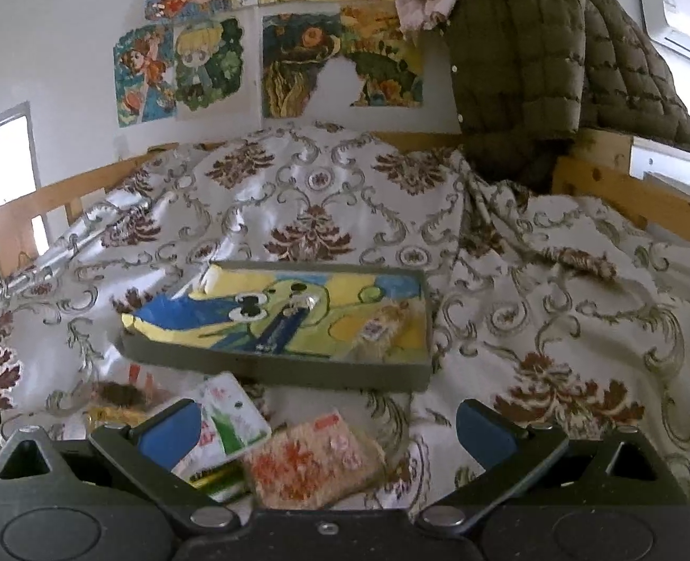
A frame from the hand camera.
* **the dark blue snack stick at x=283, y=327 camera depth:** 47.9 centimeters.
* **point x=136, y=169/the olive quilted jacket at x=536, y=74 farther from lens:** Point x=136, y=169.
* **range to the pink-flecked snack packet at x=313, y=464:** 28.0 centimeters.
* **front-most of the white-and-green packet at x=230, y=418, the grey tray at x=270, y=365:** The white-and-green packet.
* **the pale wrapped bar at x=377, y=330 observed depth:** 42.4 centimeters.
